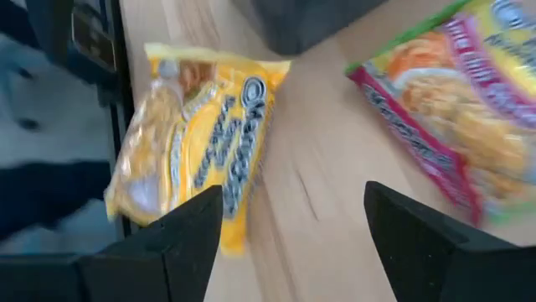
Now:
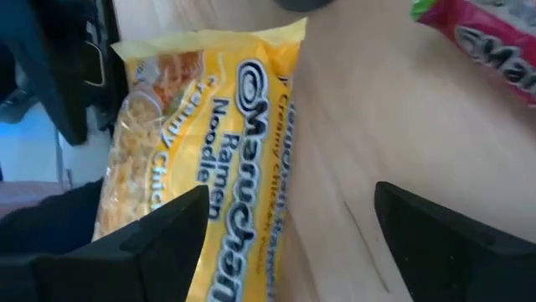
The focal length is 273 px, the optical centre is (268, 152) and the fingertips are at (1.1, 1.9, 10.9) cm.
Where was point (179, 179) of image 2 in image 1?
[196, 140]
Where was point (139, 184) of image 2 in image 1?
[160, 144]
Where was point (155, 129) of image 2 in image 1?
[176, 109]
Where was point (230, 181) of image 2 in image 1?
[233, 145]
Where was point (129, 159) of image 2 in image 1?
[152, 126]
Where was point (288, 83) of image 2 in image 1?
[274, 95]
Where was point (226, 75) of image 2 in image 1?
[234, 83]
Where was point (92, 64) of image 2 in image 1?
[107, 51]
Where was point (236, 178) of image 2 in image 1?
[237, 143]
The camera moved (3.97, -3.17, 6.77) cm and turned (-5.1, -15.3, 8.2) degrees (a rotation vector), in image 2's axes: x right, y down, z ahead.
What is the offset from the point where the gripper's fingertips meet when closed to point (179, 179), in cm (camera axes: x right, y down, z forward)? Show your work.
In image 1: (196, 140)
Lens distortion: small
Corrected for the turn = (196, 140) rotated by (5.1, 15.3, -8.2) degrees = (267, 121)
Shift in x = 267 - 179 = 88 px
Pixels from centre = 267 - 268 = -1 px
Depth = (focal length · move right - pixels from centre · move ahead) / shift = (273 · 3.97 - (-1) · 6.77) / 88 = (1083.81 - (-6.77)) / 88 = 1090.58 / 88 = 12.4 cm
Right of the camera = (x - centre x) · depth / focal length = (179 - 268) · 12.4 / 273 = -4.0 cm
Down from the camera = (y - centre y) · depth / focal length = (179 - 152) · 12.4 / 273 = 1.2 cm
From the fingertips = (right, down, depth) - fingertips = (-4.0, 1.2, 12.4) - (1.1, 1.9, 10.9) = (-5.1, -0.7, 1.5) cm
Between the fingers? no
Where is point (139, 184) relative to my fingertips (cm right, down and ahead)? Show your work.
In image 1: (160, 144)
Lens distortion: small
Corrected for the turn = (160, 144) rotated by (5.1, 15.3, -8.2) degrees = (236, 130)
Shift in x = 236 - 139 = 97 px
Pixels from centre = 236 - 268 = -32 px
Depth = (focal length · move right - pixels from centre · move ahead) / shift = (273 · 3.97 - (-32) · 6.77) / 97 = (1083.81 - (-216.64)) / 97 = 1300.45 / 97 = 13.4 cm
Right of the camera = (x - centre x) · depth / focal length = (139 - 268) · 13.4 / 273 = -6.3 cm
Down from the camera = (y - centre y) · depth / focal length = (184 - 152) · 13.4 / 273 = 1.6 cm
From the fingertips = (right, down, depth) - fingertips = (-6.3, 1.6, 13.4) - (1.1, 1.9, 10.9) = (-7.4, -0.3, 2.5) cm
Between the fingers? no
